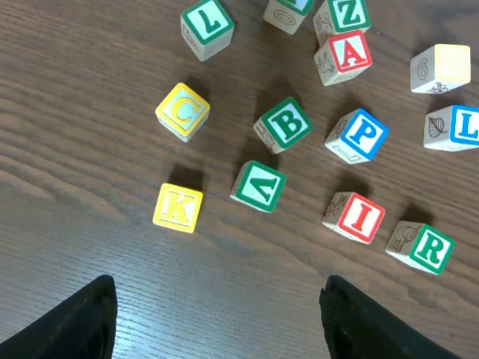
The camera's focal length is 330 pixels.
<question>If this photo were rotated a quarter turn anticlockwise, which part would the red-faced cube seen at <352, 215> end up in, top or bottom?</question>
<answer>top</answer>
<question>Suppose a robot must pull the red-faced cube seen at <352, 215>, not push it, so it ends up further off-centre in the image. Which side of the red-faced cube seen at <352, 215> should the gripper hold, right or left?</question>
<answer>right</answer>
